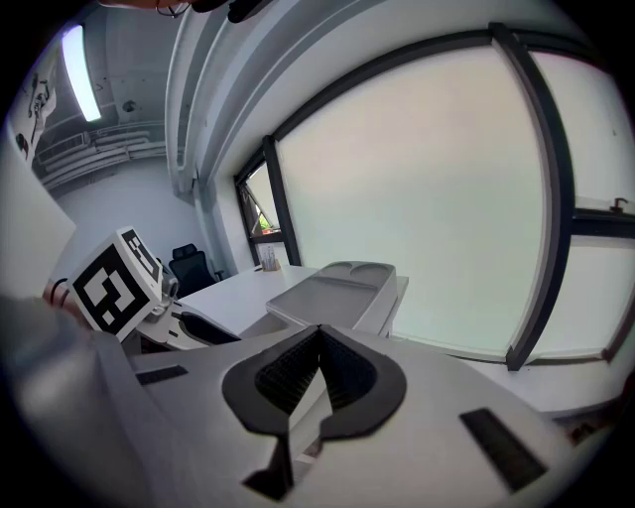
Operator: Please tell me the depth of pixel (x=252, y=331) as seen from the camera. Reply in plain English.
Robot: It's about 25.6 cm away.
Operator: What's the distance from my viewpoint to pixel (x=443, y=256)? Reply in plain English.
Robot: That's 61.5 cm.
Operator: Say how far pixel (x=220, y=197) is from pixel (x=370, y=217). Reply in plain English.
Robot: They're about 176.8 cm apart.
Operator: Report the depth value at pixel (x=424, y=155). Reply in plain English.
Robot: Somewhere near 53.0 cm.
